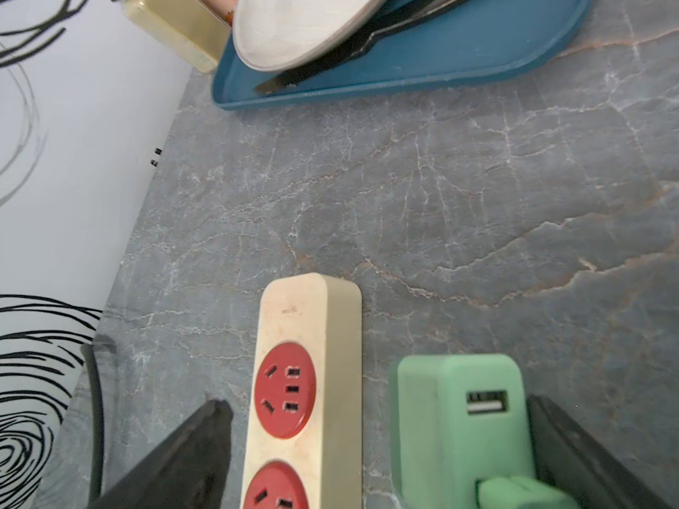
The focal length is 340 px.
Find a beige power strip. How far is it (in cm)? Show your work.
Location: (309, 314)
Opposite edges: (251, 399), (361, 399)
Apparent span = 361 - 251 = 110 px
True span ~ 5.1 cm
Depth = focal length * true span / apparent span = 340 * 5.1 / 110 = 15.8 cm
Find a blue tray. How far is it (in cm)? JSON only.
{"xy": [499, 36], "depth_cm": 17.3}
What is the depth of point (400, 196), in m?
0.181
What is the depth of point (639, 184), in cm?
12.4
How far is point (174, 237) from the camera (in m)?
0.304
